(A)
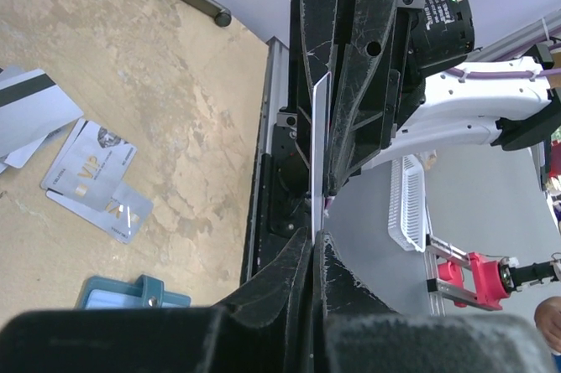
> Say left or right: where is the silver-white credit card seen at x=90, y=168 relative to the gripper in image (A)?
left
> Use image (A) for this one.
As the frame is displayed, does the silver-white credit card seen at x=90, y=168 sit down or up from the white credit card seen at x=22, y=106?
down
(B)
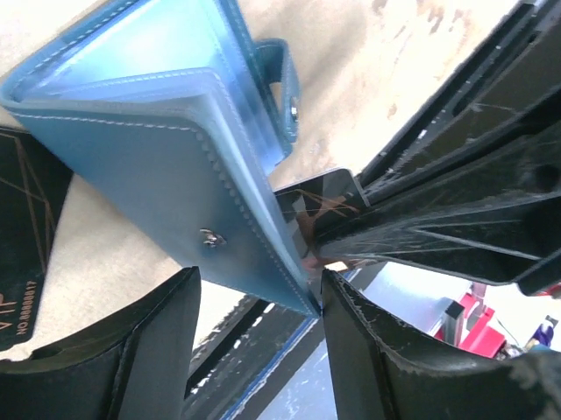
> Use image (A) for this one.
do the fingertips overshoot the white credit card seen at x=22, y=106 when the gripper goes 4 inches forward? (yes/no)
No
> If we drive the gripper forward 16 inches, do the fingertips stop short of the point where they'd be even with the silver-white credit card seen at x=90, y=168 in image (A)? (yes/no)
No
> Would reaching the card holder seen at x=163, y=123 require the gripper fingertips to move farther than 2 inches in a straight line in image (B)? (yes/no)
Yes
